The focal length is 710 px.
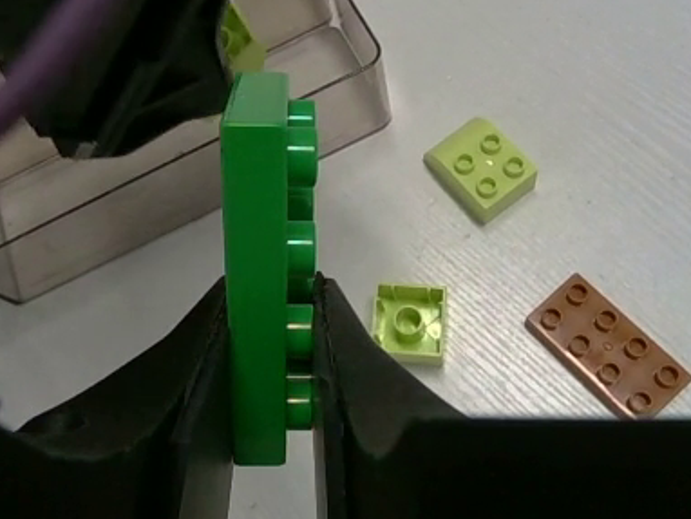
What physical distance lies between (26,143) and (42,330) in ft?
0.383

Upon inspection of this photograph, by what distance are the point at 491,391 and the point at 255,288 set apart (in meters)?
0.230

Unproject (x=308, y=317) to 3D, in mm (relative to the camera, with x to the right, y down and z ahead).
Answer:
(-6, 10, 120)

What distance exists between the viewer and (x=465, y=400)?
321 mm

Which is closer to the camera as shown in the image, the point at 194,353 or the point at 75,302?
the point at 194,353

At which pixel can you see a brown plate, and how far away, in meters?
(606, 342), 0.308 meters

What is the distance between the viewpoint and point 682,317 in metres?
0.318

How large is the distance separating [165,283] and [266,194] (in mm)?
272

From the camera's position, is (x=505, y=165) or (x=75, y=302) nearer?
(x=505, y=165)

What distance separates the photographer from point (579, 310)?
316mm

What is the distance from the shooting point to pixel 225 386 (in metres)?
0.108

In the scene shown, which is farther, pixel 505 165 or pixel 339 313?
pixel 505 165

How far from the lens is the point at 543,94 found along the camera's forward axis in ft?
1.194

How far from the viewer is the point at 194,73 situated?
26.0 centimetres

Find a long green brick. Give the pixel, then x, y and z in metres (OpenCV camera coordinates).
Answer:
(259, 225), at (-0.013, -0.005, 0.106)

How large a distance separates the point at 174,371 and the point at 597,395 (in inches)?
10.02

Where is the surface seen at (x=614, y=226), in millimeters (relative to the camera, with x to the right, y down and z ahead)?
(125, -16, 336)

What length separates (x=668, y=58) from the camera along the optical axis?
14.16 inches

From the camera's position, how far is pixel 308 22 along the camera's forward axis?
399mm
